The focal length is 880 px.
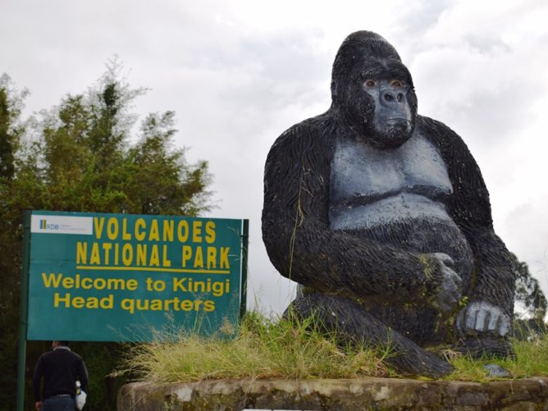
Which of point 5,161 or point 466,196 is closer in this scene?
point 466,196

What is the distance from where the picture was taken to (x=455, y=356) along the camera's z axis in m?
4.09

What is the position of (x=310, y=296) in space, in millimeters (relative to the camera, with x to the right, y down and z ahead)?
(175, 436, 4196)

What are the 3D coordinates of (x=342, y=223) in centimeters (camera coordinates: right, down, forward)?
(34, 9, 434)

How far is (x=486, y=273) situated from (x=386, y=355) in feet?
2.80

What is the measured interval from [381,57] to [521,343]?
162 cm

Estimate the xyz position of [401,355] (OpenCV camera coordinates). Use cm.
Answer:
(57, 67, 393)

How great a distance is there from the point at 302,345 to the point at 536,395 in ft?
3.42

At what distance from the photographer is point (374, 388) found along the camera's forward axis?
11.9ft

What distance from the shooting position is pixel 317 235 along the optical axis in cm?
415

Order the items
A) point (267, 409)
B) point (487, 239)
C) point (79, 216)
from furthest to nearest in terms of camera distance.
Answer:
point (79, 216), point (487, 239), point (267, 409)

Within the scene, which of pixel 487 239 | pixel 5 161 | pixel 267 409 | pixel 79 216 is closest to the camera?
pixel 267 409

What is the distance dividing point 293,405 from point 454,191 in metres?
1.65

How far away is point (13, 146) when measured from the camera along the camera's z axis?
20730mm

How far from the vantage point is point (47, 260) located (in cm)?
1065

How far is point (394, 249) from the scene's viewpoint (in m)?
4.12

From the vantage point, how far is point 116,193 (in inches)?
682

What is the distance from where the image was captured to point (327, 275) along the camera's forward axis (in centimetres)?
412

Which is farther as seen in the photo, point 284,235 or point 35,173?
point 35,173

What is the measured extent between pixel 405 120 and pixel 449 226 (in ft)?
1.90

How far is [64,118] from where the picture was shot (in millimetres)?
21720

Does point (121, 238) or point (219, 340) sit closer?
point (219, 340)

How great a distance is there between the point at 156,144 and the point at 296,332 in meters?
18.4
